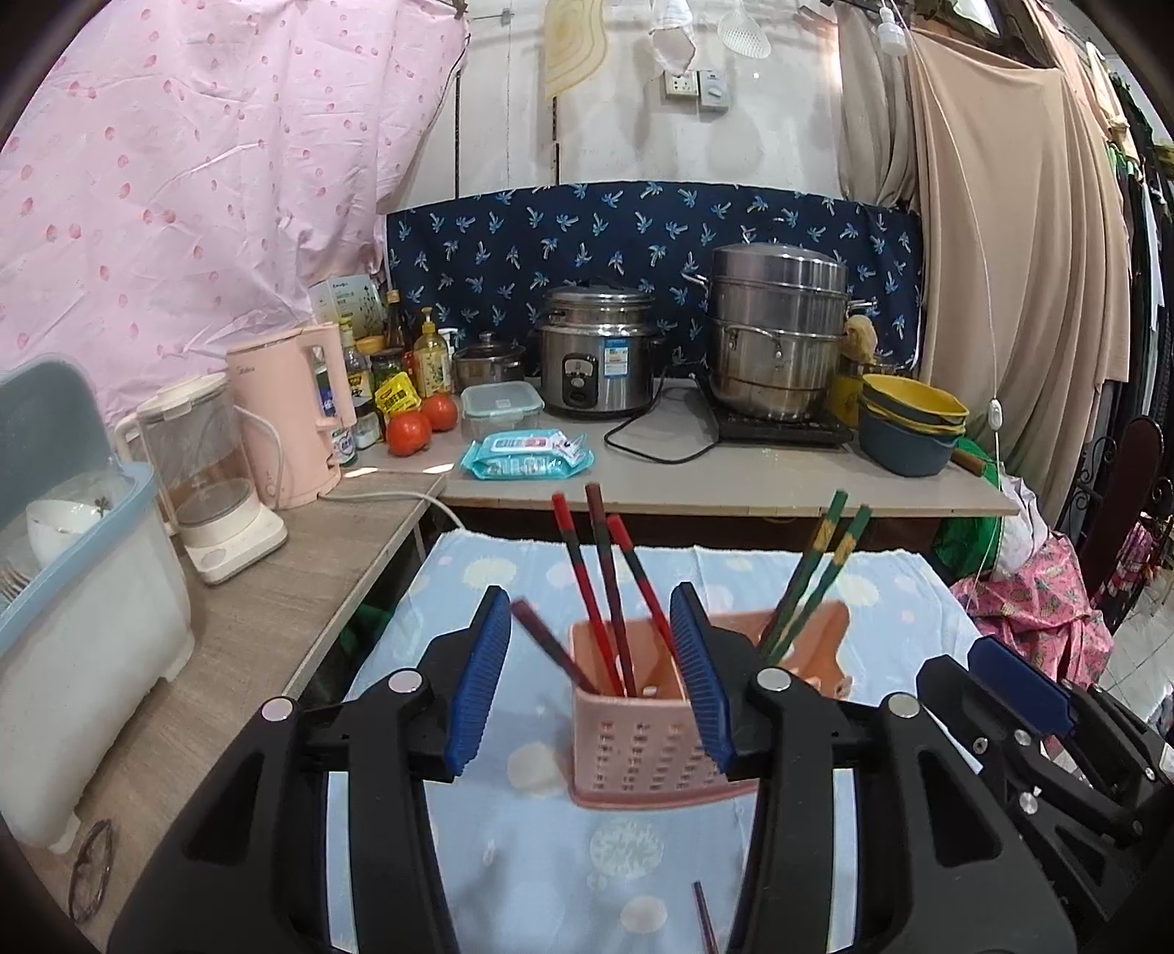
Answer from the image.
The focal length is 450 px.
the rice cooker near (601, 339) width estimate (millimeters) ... 242
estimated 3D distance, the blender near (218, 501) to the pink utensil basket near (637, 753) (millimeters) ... 542
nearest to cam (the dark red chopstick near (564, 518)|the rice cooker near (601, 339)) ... dark red chopstick
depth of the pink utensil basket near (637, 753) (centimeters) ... 23
